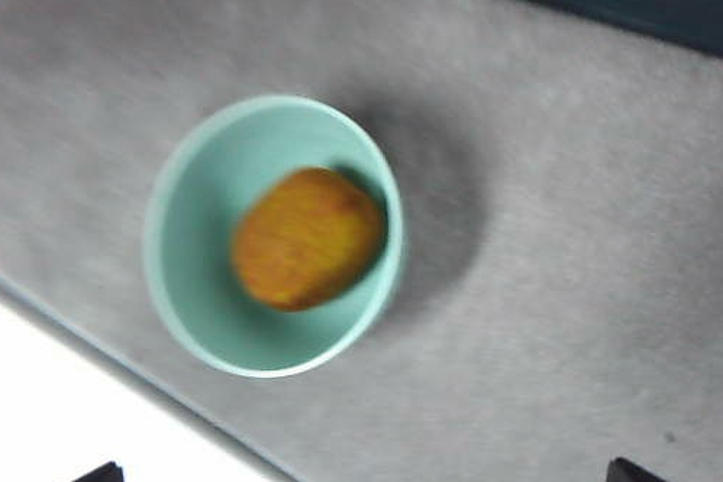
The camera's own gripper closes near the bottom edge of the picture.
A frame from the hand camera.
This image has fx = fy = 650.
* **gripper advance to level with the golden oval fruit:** 17.1 cm
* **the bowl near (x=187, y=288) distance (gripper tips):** 20.5 cm
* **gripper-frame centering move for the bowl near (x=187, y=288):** Left by 8.3 cm, down by 2.3 cm
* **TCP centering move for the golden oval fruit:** Left by 2.5 cm, up by 0.5 cm
